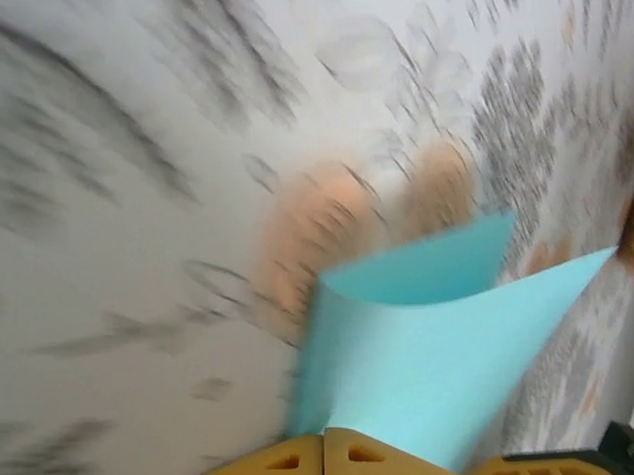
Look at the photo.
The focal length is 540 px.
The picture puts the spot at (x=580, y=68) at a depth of 7 in.
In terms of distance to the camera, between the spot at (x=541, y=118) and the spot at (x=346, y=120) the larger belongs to the spot at (x=541, y=118).
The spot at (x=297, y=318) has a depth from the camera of 3 in.
